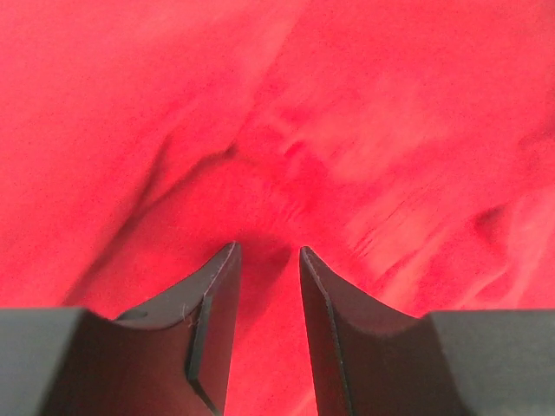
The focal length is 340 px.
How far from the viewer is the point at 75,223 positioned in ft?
0.429

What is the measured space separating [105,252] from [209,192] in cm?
4.9

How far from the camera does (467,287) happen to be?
0.196 m

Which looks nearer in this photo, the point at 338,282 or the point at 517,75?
the point at 338,282

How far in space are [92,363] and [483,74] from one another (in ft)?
0.648

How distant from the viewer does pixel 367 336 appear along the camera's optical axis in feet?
0.136

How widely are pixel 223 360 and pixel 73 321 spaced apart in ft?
0.232

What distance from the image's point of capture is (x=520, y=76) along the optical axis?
0.171m

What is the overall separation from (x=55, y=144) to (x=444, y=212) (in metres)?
0.183

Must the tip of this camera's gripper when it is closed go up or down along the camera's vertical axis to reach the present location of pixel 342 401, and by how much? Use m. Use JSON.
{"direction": "down", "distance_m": 0.019}

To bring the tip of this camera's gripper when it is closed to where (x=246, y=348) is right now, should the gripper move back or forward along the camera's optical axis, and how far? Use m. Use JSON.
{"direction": "forward", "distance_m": 0.021}

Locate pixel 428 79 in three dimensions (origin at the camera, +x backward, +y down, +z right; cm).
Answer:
(-15.8, -6.2, 7.4)

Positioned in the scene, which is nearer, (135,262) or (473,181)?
(135,262)

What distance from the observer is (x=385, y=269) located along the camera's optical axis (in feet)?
0.595

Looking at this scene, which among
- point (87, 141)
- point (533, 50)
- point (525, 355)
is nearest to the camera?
point (525, 355)

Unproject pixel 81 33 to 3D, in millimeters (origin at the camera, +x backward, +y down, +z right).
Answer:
(-116, -62, -65)

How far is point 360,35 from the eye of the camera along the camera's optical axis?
0.469ft

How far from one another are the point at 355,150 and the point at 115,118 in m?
0.101

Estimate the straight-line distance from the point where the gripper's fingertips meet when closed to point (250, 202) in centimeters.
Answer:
2.3

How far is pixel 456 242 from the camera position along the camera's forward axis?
0.613 ft

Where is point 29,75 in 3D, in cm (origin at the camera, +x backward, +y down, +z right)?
(-11.5, -4.7, -8.3)

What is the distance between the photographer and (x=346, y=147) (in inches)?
6.01

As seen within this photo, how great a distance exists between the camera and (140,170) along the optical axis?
5.16 inches

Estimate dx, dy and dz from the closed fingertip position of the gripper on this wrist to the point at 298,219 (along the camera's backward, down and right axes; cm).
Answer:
(-0.9, -1.4, 1.4)

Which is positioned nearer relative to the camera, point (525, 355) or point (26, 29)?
point (525, 355)

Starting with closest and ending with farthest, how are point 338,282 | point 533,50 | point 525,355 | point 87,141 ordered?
1. point 525,355
2. point 338,282
3. point 87,141
4. point 533,50

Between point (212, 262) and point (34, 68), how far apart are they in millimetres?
90
